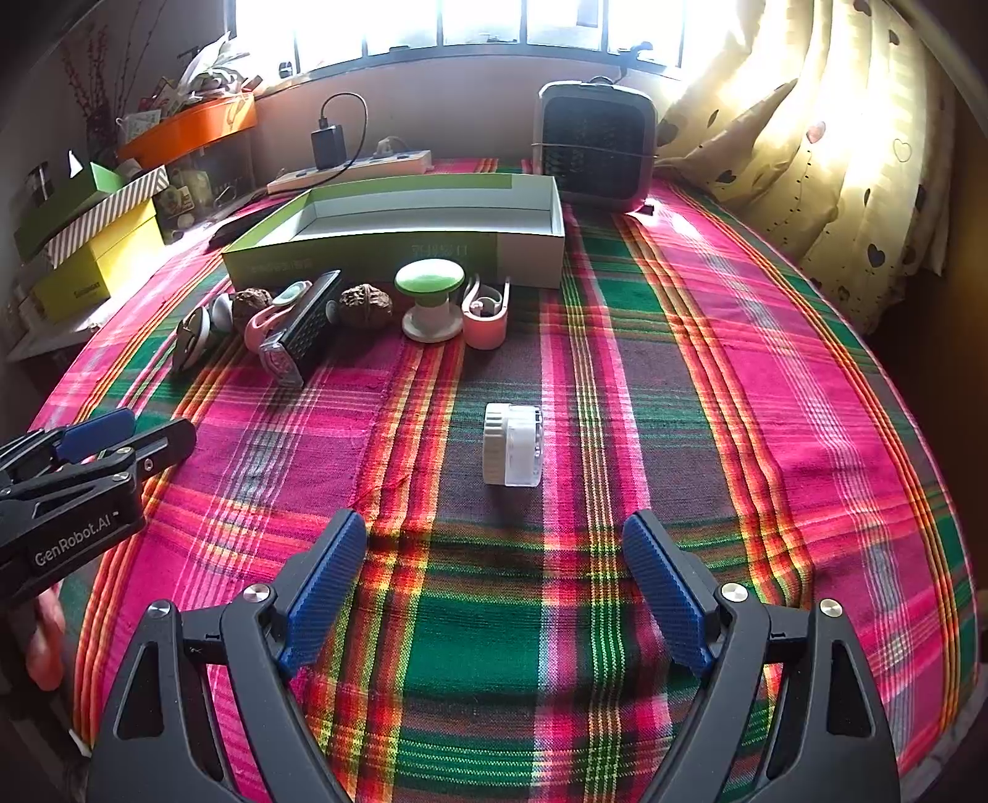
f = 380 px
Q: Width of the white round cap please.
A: The white round cap: about 1.9 cm.
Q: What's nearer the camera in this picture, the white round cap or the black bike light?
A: The white round cap is closer to the camera.
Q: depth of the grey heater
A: 27.2 cm or so.
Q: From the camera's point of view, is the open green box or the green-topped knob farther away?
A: That would be the open green box.
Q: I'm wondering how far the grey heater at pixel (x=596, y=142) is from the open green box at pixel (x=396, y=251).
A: Looks like 22.5 cm.
